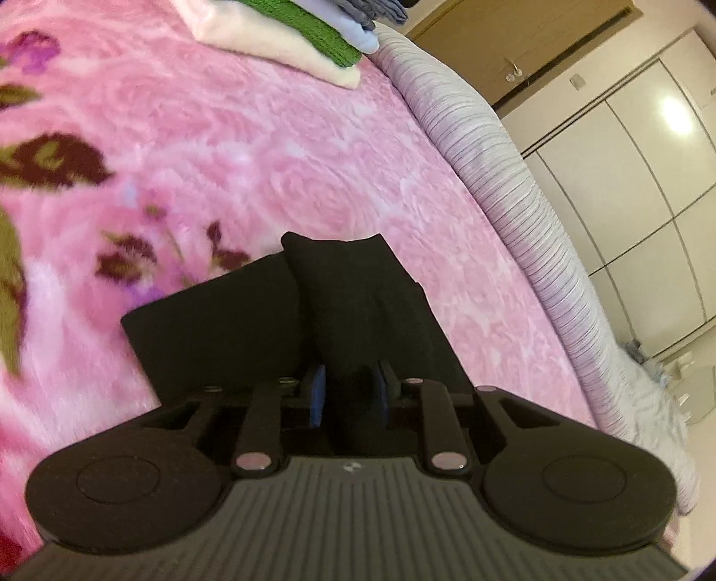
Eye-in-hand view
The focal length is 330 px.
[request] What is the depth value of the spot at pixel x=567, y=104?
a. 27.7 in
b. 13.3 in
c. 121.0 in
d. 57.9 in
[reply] d
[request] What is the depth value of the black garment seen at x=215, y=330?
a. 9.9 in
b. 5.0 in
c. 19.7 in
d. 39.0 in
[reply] b
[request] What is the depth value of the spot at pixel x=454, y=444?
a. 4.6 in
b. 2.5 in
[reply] b
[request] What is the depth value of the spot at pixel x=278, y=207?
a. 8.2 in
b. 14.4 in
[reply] a
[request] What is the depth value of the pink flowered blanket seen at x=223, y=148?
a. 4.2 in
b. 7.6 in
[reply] b
